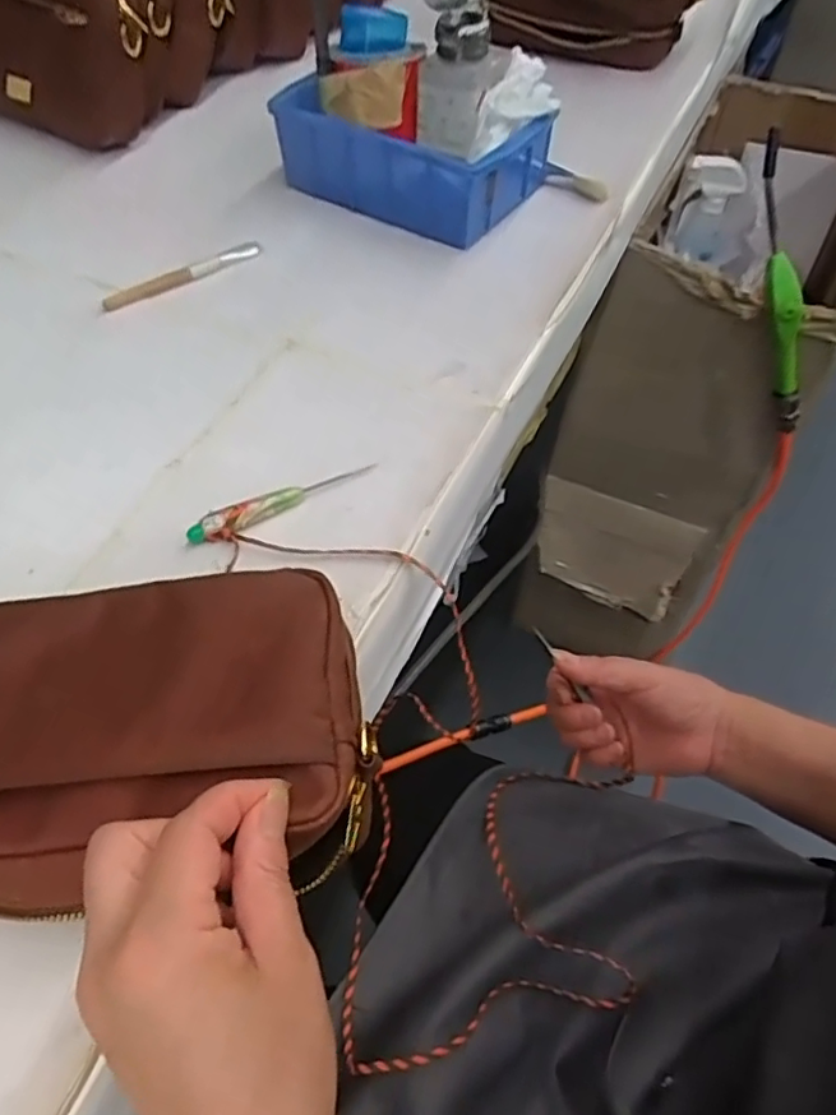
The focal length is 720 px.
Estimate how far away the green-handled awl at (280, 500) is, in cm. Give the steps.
Opposite edges: (187, 531), (373, 469)
True span ≈ 11.4 cm
Span in the image = √((373 − 187)² + (531 − 469)²) = 196 px
Depth = focal length × true span / span in the image = 720 × 11.4 / 196 = 41.9 cm
